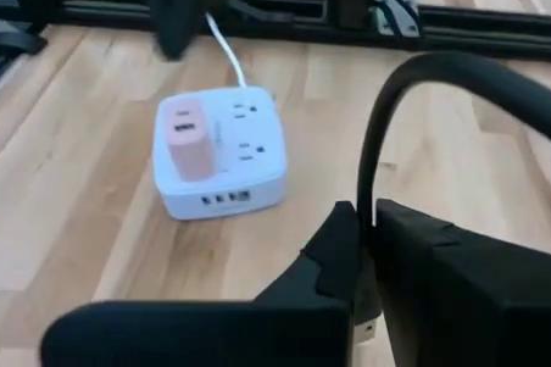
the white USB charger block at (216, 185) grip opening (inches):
4
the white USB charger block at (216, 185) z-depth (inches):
11
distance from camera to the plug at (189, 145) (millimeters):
260
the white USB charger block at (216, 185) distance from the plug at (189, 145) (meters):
0.04
